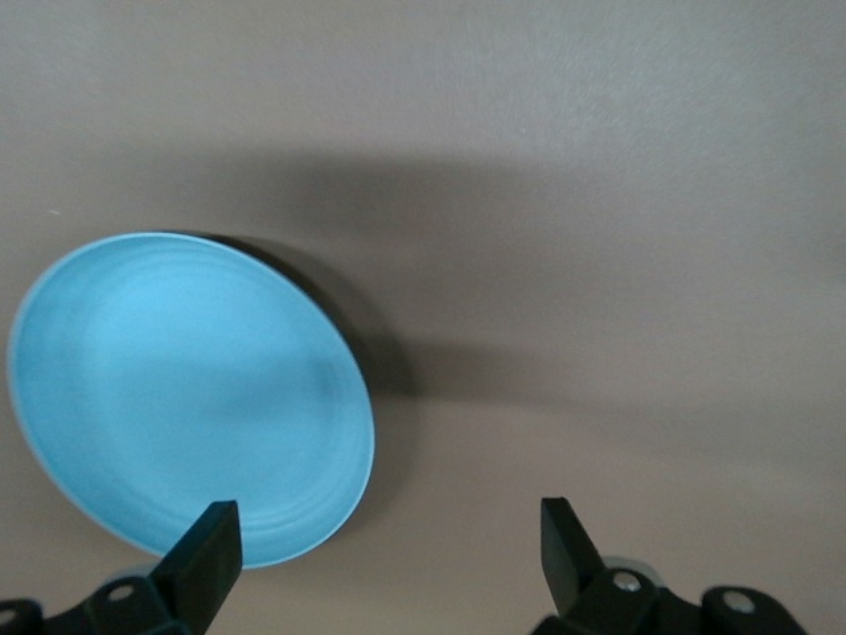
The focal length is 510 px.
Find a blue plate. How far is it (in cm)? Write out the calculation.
Position in the image: (180, 380)
Opposite edges: (37, 283), (348, 517)
Span in the image = √((348 − 37)² + (517 − 283)²) = 389 px
Real span ≈ 20.3 cm
Depth = focal length × real span / span in the image = 510 × 20.3 / 389 = 26.6 cm
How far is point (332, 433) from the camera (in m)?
0.28
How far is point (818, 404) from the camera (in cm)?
24.5
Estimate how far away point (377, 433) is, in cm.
28.2
